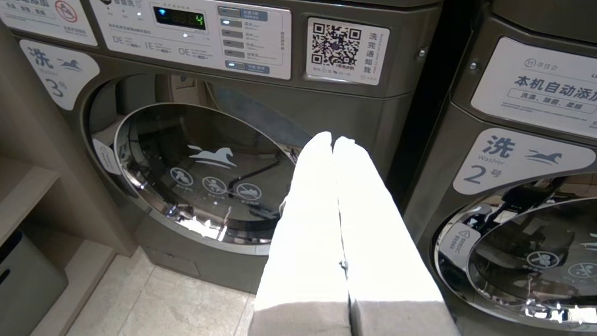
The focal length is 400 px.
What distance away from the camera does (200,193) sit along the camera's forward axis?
2.847 feet

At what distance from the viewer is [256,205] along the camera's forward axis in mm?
859

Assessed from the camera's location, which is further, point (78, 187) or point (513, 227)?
point (78, 187)

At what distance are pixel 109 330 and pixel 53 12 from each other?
970mm

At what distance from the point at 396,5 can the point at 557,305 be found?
0.760 meters

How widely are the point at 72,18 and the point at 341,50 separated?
0.380 m

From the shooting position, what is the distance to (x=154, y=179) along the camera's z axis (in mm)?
895

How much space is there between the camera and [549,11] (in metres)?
0.409

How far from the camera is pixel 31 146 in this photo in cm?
89.7

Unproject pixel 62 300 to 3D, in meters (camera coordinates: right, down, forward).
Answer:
(-0.722, 0.405, 1.201)

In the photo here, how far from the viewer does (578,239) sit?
681mm

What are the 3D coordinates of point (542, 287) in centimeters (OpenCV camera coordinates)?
(49.9, 24.5, 80.9)

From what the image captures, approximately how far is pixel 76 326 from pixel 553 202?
1.286m

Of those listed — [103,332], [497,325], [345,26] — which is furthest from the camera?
[103,332]

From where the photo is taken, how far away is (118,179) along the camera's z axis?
89.3 centimetres

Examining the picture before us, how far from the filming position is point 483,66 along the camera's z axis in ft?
1.608

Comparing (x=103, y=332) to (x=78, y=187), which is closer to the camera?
(x=78, y=187)

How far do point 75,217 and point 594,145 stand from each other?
1243 mm

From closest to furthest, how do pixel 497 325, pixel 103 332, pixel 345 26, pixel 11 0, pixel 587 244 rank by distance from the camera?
pixel 345 26
pixel 11 0
pixel 587 244
pixel 497 325
pixel 103 332

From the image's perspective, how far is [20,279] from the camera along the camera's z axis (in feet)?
3.377

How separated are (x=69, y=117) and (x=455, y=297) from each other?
35.59 inches

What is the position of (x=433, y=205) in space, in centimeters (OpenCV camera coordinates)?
(23.9, 6.7, 70.9)

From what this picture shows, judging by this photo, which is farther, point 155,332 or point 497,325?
point 155,332
